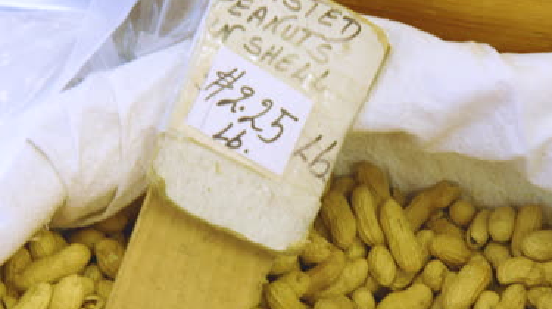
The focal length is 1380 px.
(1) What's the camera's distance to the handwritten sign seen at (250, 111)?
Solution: 55.4 cm
